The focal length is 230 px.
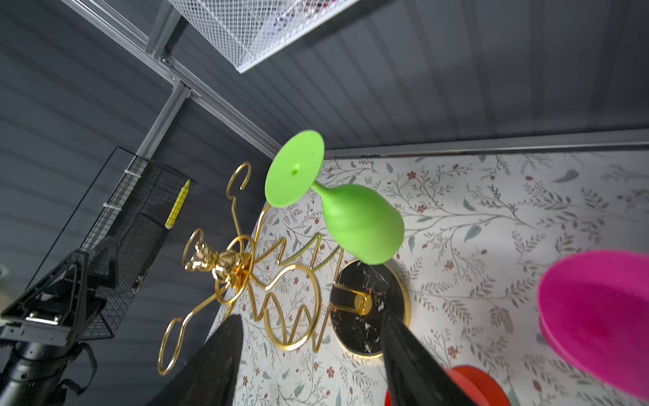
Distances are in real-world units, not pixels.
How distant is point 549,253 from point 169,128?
0.84 m

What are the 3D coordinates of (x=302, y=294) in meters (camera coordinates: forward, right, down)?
(0.540, -0.025, 0.214)

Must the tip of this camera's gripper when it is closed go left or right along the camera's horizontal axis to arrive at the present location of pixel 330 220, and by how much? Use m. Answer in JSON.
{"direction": "right", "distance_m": 0.022}

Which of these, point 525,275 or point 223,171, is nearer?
point 525,275

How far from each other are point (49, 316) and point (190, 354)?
2.045 feet

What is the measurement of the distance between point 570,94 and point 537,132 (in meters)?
0.08

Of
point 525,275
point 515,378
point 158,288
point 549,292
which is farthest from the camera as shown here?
point 158,288

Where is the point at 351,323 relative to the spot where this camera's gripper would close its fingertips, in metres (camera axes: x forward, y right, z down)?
(0.319, 0.072, 0.164)

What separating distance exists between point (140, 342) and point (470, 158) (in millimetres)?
935

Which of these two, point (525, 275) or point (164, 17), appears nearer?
point (525, 275)

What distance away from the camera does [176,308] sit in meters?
0.71

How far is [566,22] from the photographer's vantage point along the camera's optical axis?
0.790ft

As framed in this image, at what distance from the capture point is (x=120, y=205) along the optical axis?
1.891 ft

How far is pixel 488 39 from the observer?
284 millimetres

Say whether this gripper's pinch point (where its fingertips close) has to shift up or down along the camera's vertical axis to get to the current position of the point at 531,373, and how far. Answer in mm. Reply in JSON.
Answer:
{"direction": "down", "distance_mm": 143}

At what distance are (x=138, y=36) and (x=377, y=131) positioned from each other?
63.2 cm

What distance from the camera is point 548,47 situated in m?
0.27

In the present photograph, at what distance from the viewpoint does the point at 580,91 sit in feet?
0.97

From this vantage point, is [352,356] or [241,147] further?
[241,147]

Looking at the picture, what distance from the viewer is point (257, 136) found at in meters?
0.81

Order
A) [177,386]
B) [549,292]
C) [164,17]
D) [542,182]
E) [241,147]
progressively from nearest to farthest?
[177,386] < [549,292] < [542,182] < [164,17] < [241,147]

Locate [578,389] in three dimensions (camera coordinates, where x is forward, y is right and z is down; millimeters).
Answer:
(243, 284, 191)

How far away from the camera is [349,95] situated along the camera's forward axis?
1.546ft

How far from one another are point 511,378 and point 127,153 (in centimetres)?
85.2

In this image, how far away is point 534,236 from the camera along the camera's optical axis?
0.31m

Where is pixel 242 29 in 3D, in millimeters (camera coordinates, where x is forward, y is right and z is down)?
(252, -77, -175)

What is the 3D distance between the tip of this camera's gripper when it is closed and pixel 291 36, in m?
0.24
